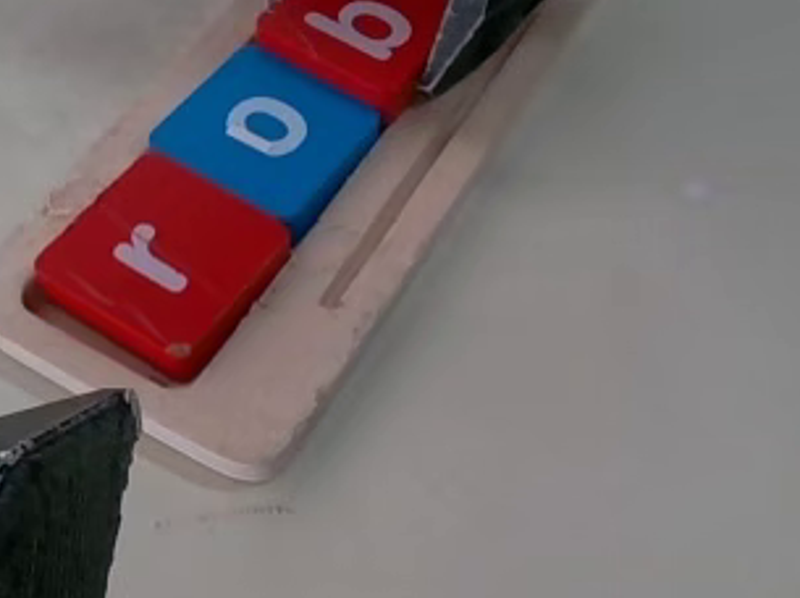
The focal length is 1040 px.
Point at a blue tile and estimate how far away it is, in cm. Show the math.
Pixel: (263, 129)
Endpoints: (199, 87), (343, 180)
Size in pixels = √((343 - 199)² + (180 - 87)²) = 171 px
Physical size ≈ 3.2 cm
Distance from the camera = focal length × physical size / size in pixels = 1040 × 3.2 / 171 = 19.5 cm
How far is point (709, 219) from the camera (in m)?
0.19
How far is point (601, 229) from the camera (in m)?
0.19
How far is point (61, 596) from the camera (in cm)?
8.1
